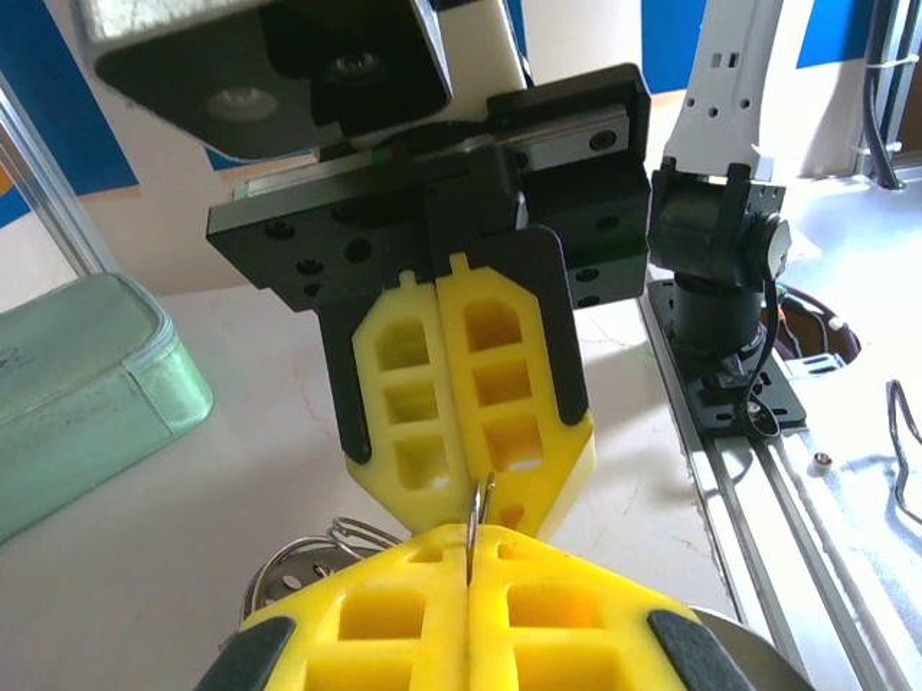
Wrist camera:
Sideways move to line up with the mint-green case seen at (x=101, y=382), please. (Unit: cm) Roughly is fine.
Left by 28 cm.
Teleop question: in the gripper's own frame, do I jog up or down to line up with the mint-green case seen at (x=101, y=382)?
Down.
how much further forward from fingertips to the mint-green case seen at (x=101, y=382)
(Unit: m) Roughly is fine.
Approximately 0.31 m.
